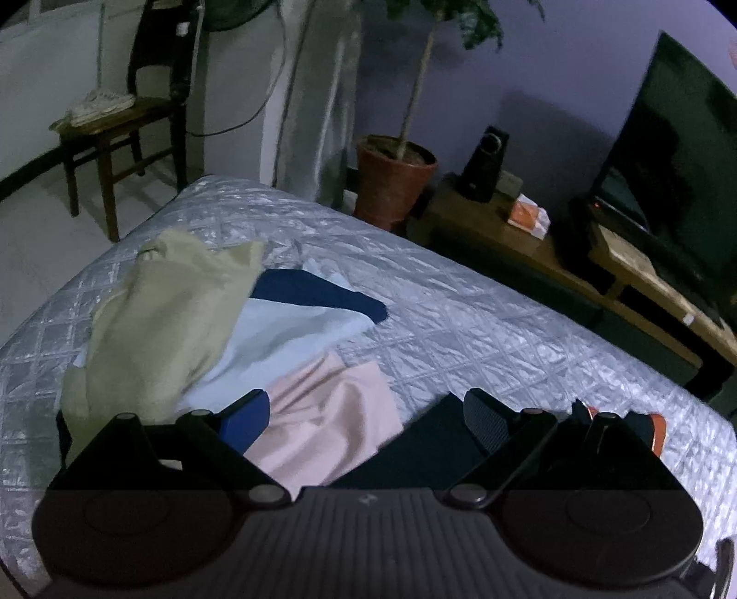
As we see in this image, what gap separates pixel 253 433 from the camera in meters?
0.118

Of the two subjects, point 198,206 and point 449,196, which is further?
point 449,196

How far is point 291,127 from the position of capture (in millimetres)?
953

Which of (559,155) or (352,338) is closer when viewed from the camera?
(352,338)

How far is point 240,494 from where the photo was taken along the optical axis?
0.059 metres

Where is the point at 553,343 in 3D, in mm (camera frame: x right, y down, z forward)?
(267, 43, 440)

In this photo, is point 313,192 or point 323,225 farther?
point 313,192

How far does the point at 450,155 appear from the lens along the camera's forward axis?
1.182 m

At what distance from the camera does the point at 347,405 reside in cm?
28.2

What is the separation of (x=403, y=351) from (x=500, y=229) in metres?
0.737

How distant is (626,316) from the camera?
82.4cm

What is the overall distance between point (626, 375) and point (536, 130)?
3.169ft

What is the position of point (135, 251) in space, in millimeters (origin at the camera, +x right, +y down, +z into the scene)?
(-321, -86, 393)

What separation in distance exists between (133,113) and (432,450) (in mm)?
1198

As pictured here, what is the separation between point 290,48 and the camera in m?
0.763

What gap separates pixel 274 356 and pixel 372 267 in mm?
218

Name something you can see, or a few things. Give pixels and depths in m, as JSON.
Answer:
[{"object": "pink garment", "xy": [332, 415], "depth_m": 0.280}]

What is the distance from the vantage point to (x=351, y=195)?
120.4 cm
